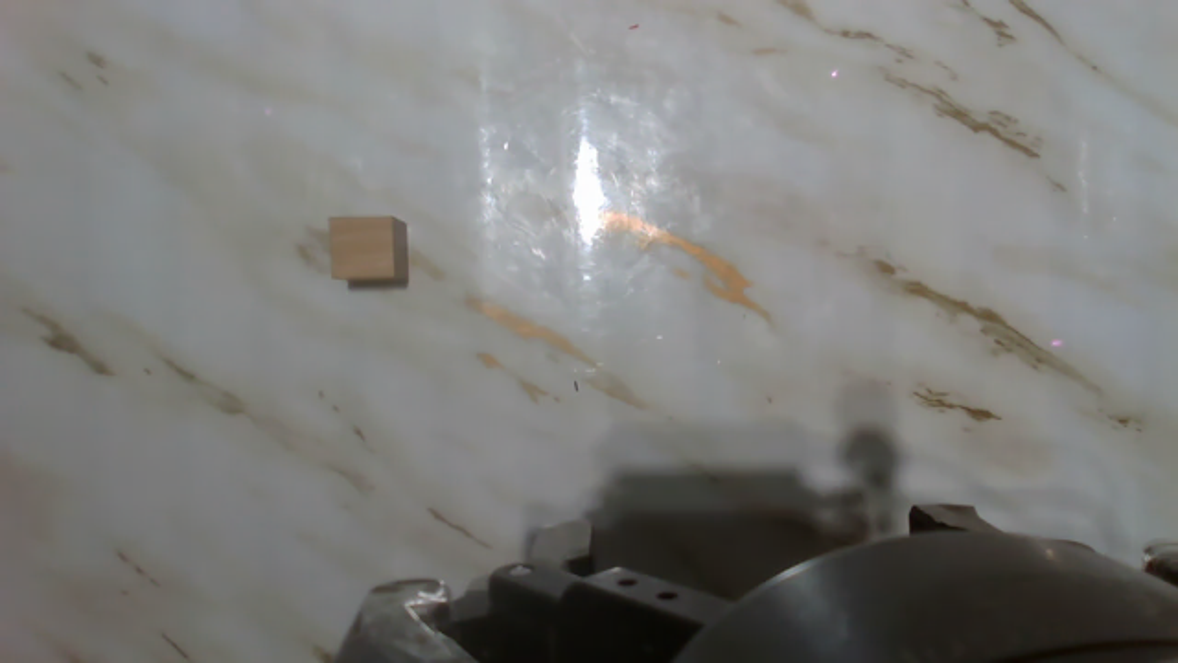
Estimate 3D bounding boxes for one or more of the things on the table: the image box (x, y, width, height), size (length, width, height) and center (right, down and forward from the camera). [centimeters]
wooden cube: [329, 217, 80, 67], [3.1, 3.1, 2.9], [-10.7, -3.9, 41.5] cm

